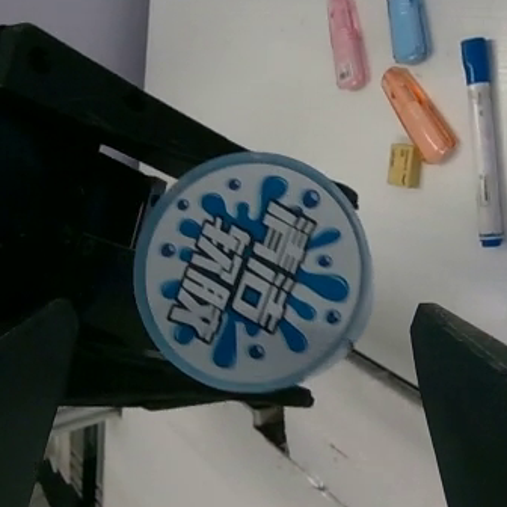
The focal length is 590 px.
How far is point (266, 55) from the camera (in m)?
0.58
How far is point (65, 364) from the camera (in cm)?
14.4
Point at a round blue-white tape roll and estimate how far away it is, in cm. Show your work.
Pixel: (252, 266)
Edge pixels: (253, 153), (253, 391)
Apparent span = 391 − 153 = 238 px
Physical span ≈ 6.3 cm
Distance from the camera = focal length × physical span ÷ apparent span = 590 × 6.3 ÷ 238 = 15.6 cm
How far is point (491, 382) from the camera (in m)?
0.10
